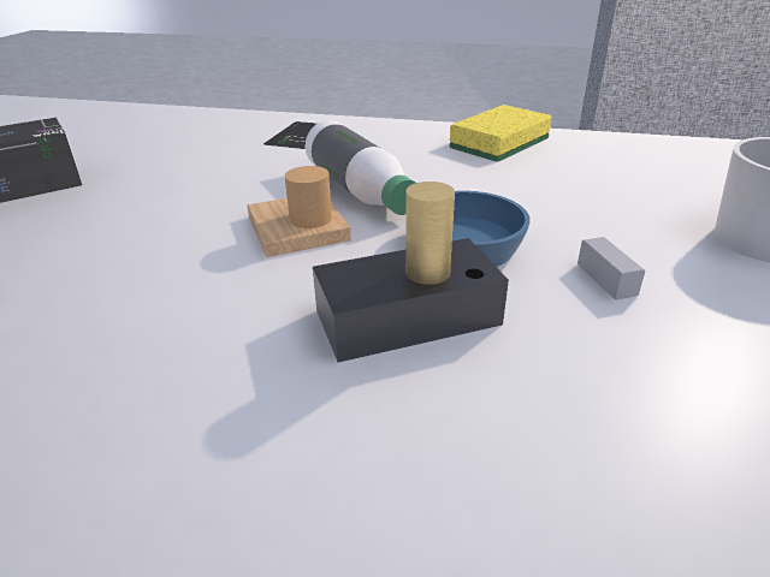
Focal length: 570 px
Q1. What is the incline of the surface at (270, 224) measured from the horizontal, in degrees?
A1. approx. 0°

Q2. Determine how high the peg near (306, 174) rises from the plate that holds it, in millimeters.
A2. approx. 38 millimetres

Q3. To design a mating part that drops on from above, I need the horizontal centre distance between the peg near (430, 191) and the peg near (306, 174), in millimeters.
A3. approx. 147 millimetres

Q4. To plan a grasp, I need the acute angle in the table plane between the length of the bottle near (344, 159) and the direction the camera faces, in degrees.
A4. approx. 29°

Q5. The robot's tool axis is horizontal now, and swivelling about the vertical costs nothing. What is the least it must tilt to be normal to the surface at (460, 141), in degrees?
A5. approx. 2°

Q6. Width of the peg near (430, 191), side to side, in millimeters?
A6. approx. 27 millimetres

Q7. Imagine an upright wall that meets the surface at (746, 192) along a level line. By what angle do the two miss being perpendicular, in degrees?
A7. approx. 85°

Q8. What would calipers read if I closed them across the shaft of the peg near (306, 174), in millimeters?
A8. approx. 34 millimetres

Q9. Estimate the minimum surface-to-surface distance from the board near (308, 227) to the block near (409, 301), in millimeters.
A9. approx. 81 millimetres

